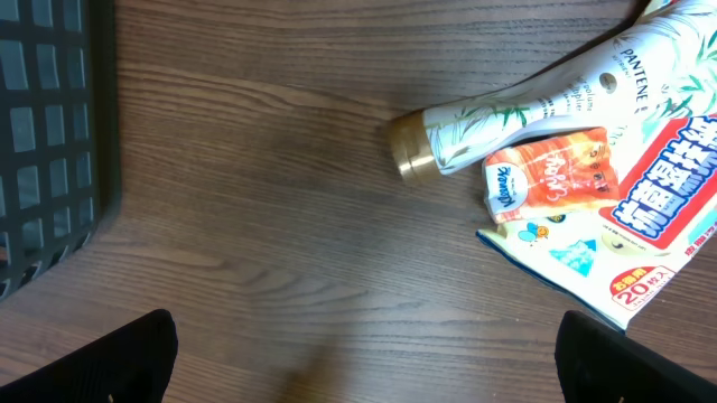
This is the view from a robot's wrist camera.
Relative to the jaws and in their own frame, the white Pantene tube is 13.9 cm right, 4.0 cm up and 13.8 cm forward.
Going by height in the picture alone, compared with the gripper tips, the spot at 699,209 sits higher.
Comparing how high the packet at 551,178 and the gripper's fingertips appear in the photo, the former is higher.
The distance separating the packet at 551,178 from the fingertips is 19.3 cm.
